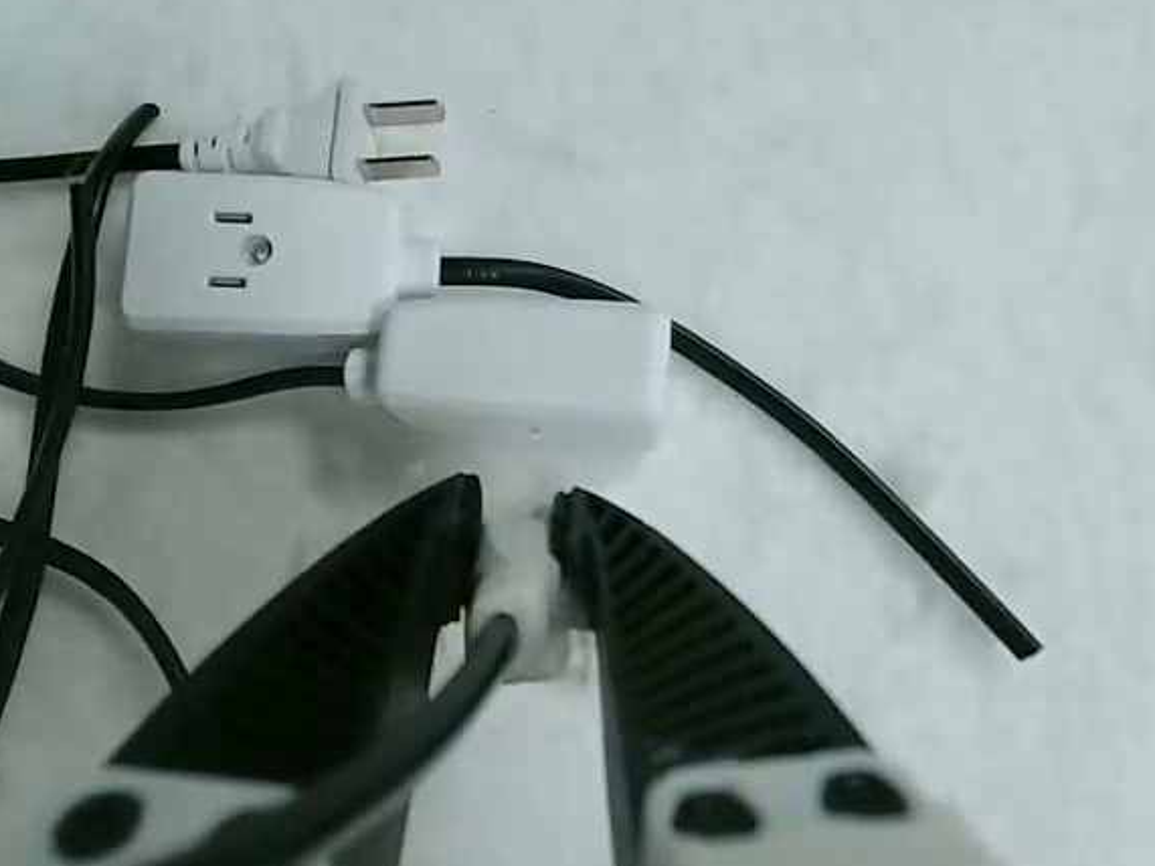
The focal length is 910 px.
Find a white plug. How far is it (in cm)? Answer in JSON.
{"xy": [231, 253], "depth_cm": 16.2}
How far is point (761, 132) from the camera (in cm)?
18.7
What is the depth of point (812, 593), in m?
0.168
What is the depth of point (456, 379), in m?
0.150
